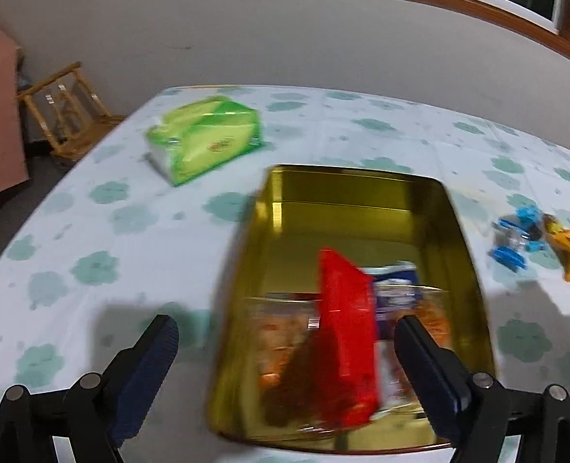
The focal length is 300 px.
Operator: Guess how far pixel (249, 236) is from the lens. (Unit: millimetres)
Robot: 223 mm
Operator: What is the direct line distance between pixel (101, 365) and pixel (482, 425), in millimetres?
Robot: 254 mm
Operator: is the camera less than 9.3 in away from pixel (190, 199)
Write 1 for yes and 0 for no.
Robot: 0
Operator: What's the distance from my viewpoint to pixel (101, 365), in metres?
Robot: 0.195 m
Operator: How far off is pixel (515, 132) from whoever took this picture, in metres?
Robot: 0.474 m
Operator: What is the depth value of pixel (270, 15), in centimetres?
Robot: 96.3 cm
